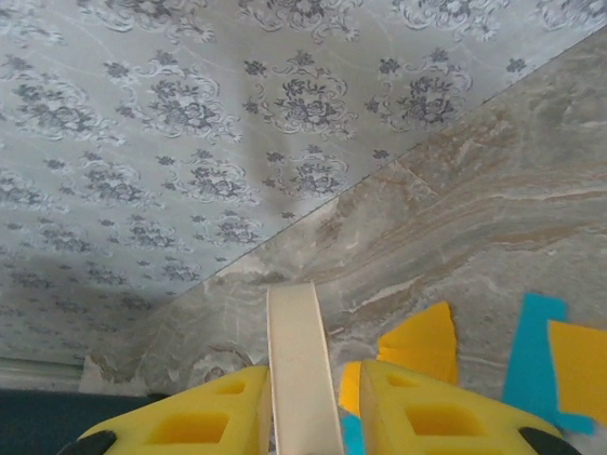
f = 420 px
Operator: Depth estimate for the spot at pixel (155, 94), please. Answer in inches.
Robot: 11.2 inches.
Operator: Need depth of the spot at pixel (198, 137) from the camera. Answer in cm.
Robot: 32.0 centimeters.
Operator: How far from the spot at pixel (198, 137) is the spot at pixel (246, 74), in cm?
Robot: 7.0 centimeters.
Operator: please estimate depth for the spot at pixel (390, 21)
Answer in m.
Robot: 0.247 meters.
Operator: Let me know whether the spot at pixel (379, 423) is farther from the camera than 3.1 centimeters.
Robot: Yes.
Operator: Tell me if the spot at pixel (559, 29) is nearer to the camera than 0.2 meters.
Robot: No.
